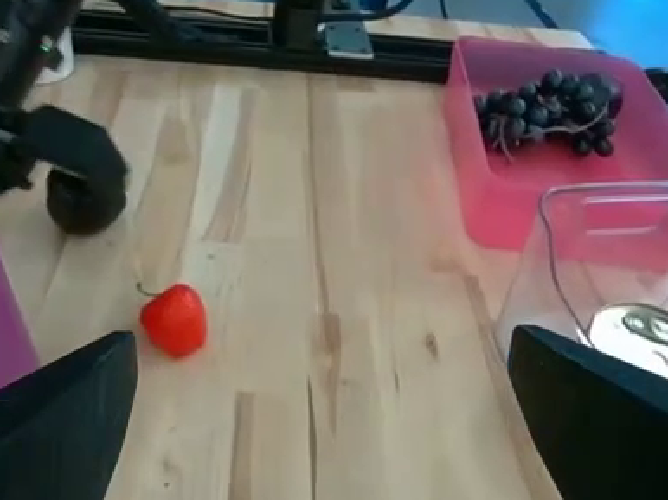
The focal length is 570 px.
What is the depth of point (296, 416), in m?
0.330
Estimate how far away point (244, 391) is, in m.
0.338
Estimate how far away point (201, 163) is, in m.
0.493
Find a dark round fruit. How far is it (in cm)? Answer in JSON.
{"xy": [603, 146], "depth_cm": 53.4}
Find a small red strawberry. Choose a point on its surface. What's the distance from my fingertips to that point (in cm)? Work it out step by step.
Where the fingertips would meet: at (336, 358), depth ≈ 10.9 cm
Small red strawberry: at (172, 317), depth ≈ 33.7 cm
Forward = object depth - fingertip depth = 33.7 - 10.9 = 22.8 cm
Right of the fingertips ≈ -7.6 cm
Down from the fingertips ≈ 1.4 cm
Straight-line distance = √(forward² + right² + down²) = √(22.8² + (-7.6)² + 1.4²) = 24.1 cm
